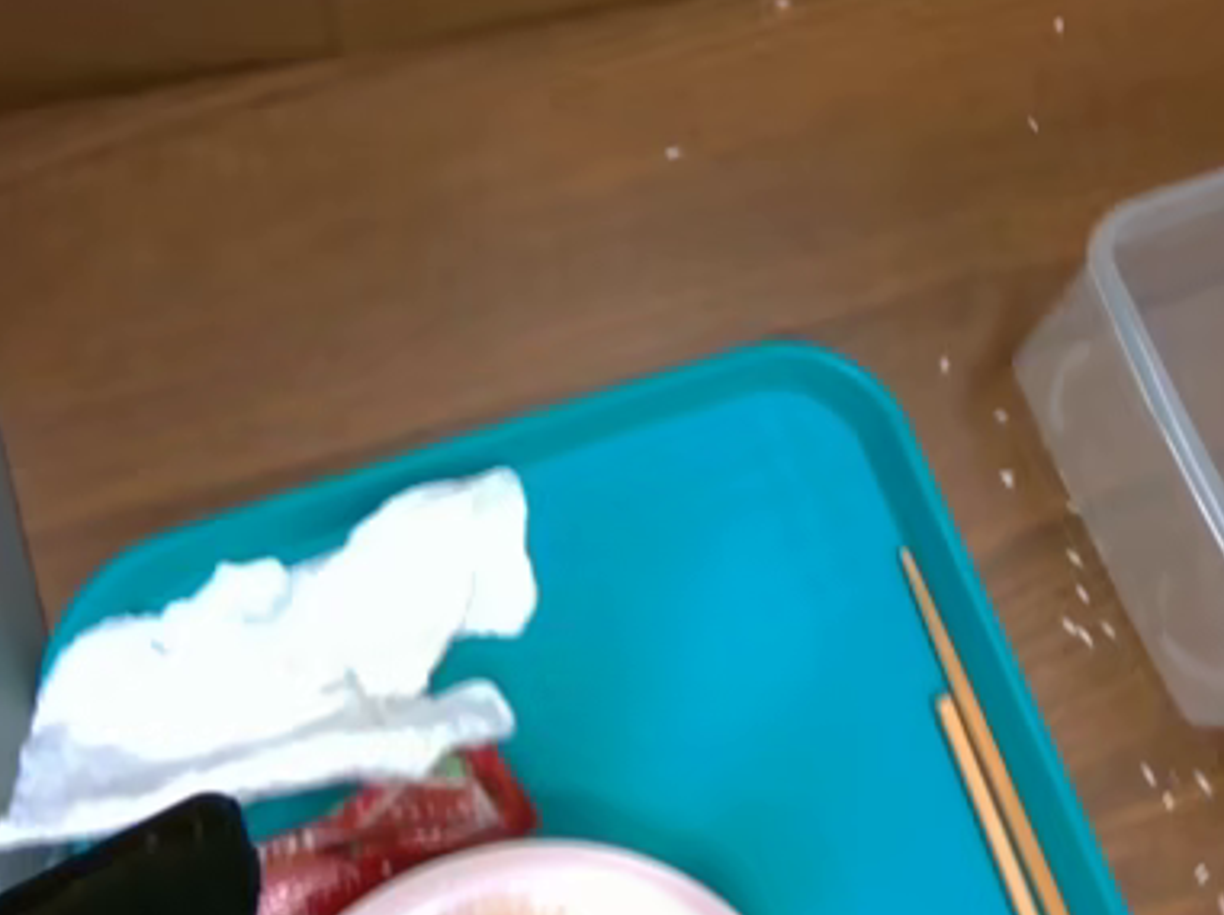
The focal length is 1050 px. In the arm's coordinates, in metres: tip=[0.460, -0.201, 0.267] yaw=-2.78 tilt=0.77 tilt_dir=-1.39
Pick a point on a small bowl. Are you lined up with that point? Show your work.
Small bowl: pixel (567, 871)
Where the gripper would land if lowered straight down: (614, 815)
Gap right in the image ~ -0.015 m
Gap up in the image ~ -0.016 m
Image right, in the arm's axes = (cos(yaw), sin(yaw)) = (cos(-2.78), sin(-2.78)) = (-0.935, -0.354)
Image up, in the arm's axes = (-sin(yaw), cos(yaw)) = (0.354, -0.935)
Move = gap right * image right + gap up * image up = -0.015 * (-0.935, -0.354) + (-0.016) * (0.354, -0.935) = (0.008, 0.020) m
Goal = tip + move = (0.460, -0.201) + (0.008, 0.020) = (0.468, -0.181) m
Length of the move = sqrt(0.008**2 + 0.020**2) = 0.022 m
Lined up (within 0.02 m)? 0.022 >= 0.02, so no
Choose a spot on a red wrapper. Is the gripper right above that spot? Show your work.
Red wrapper: pixel (403, 823)
Where the gripper would land if lowered straight down: (614, 815)
Gap right in the image ~ -0.066 m
Gap up in the image ~ -0.002 m
Image right, in the arm's axes = (cos(yaw), sin(yaw)) = (cos(-2.78), sin(-2.78)) = (-0.935, -0.354)
Image up, in the arm's axes = (-sin(yaw), cos(yaw)) = (0.354, -0.935)
Move = gap right * image right + gap up * image up = -0.066 * (-0.935, -0.354) + (-0.002) * (0.354, -0.935) = (0.061, 0.025) m
Goal = tip + move = (0.460, -0.201) + (0.061, 0.025) = (0.521, -0.176) m
Length of the move = sqrt(0.061**2 + 0.025**2) = 0.066 m
Lined up (within 0.02 m)? 0.066 >= 0.02, so no
